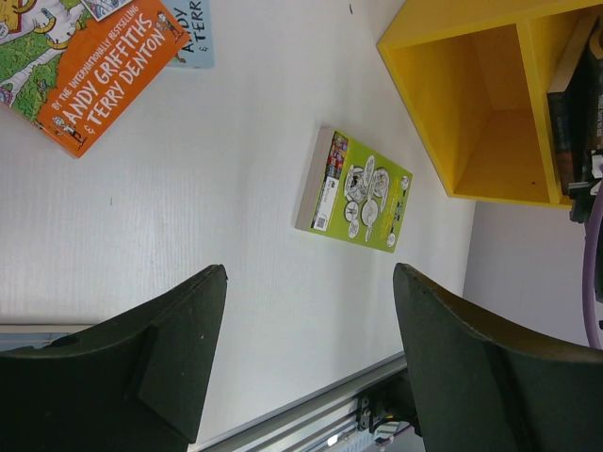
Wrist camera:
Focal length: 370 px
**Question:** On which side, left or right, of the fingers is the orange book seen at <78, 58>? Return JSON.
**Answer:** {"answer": "left"}

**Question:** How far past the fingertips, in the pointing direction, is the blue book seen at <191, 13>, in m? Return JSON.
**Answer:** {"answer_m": 0.262}

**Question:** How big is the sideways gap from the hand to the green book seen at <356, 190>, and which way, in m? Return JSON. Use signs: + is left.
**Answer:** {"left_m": -0.063}

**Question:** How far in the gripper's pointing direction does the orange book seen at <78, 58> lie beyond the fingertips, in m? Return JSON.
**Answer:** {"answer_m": 0.162}

